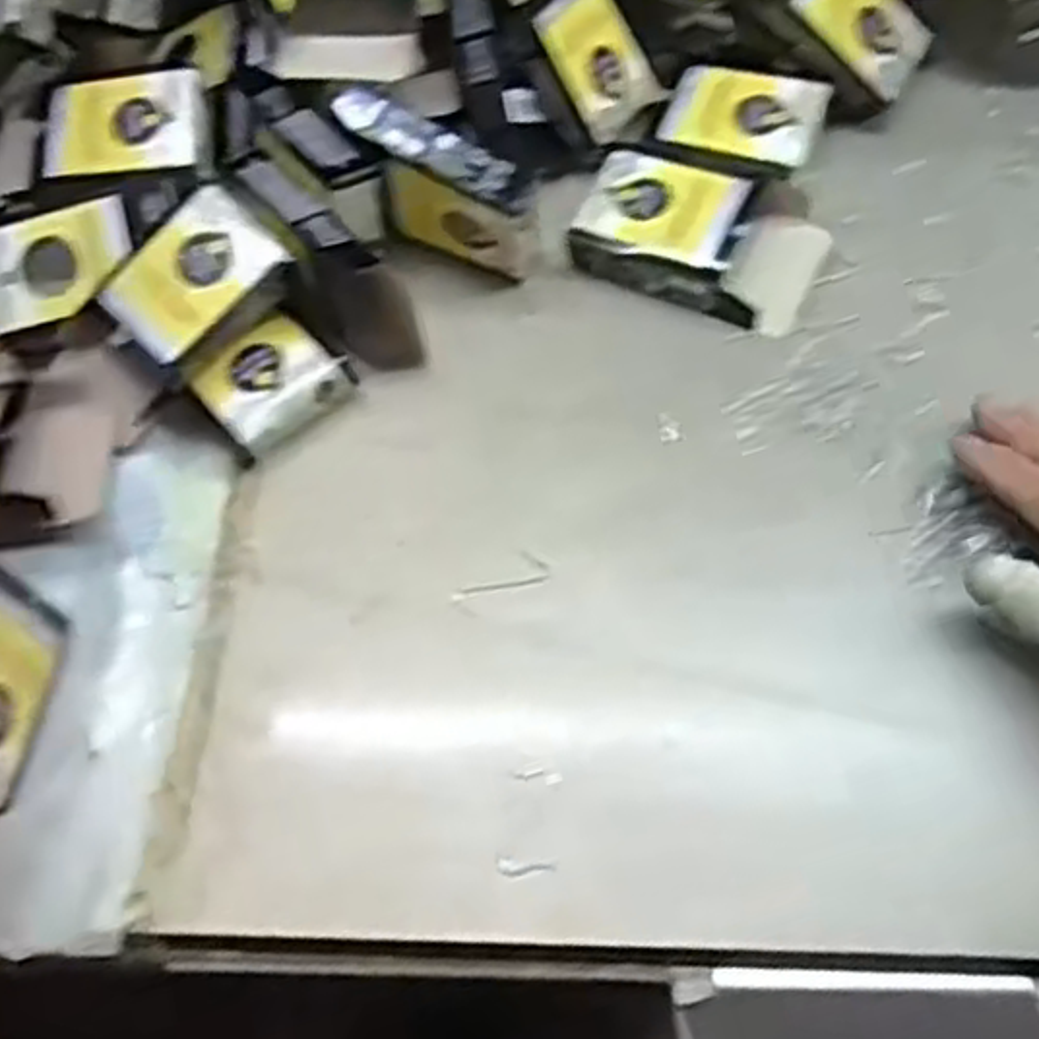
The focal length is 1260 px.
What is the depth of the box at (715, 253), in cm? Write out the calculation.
Opposite edges: (587, 192), (820, 272)
Real size: about 10.2 cm
Size in the image = sqrt((820 - 587)^2 + (272 - 192)^2) = 246 px
Distance from the camera = focal length * real size / size in the image = 1260 * 10.2 / 246 = 52.2 cm
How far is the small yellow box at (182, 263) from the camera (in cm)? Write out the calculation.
Opposite edges: (253, 214), (130, 339)
Real size: about 6.9 cm
Size in the image = sqrt((253 - 130)^2 + (339 - 214)^2) = 175 px
Distance from the camera = focal length * real size / size in the image = 1260 * 6.9 / 175 = 49.7 cm
